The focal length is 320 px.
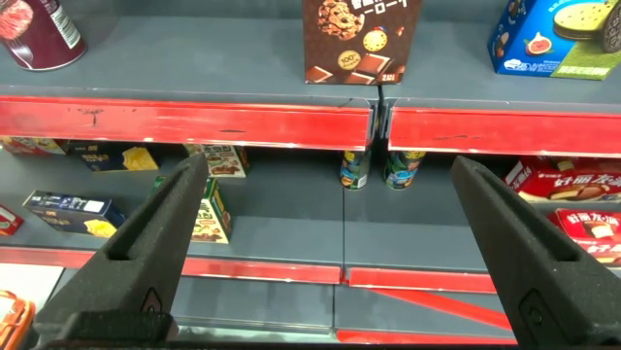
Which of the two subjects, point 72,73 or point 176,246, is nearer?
point 176,246

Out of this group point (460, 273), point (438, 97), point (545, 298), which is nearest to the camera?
point (545, 298)

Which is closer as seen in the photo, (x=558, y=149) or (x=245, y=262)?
(x=558, y=149)

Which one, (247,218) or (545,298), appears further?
(247,218)

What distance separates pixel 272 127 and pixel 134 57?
162mm

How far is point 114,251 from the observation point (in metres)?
0.076

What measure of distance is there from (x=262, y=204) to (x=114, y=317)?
1.902 feet

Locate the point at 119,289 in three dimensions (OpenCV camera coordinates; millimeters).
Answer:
(-40, 25, 67)

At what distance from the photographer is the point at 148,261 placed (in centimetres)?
7.5

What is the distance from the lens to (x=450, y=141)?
31.1cm

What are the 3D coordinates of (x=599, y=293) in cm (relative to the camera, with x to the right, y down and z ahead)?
(6.2, 2.5, 6.7)

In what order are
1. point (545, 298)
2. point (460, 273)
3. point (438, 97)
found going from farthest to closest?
point (460, 273)
point (438, 97)
point (545, 298)

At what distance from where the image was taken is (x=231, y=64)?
317 mm

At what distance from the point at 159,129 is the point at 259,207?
0.332m

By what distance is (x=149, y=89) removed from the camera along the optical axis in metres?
0.302

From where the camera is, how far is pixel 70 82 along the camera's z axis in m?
0.311

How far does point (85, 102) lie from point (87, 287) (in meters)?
0.306

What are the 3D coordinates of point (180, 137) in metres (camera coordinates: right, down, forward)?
(-0.134, -0.038, 0.331)

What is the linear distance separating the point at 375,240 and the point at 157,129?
0.412 m

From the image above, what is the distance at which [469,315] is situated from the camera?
828 millimetres

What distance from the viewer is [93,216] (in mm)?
595

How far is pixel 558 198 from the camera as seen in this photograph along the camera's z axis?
0.564 meters

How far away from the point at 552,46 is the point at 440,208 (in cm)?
38.3
